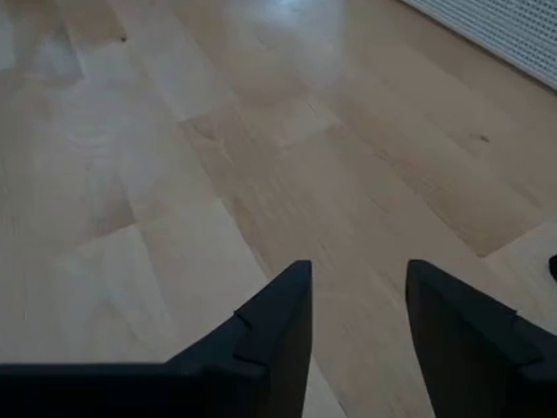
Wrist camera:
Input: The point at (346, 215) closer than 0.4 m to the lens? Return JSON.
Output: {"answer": true}
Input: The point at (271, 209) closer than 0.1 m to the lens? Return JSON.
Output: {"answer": false}
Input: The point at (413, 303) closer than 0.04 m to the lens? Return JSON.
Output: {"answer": false}
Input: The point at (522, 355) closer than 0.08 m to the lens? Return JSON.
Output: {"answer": true}
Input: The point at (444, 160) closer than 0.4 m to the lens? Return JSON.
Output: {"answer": true}
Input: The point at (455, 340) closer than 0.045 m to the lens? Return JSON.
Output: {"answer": false}
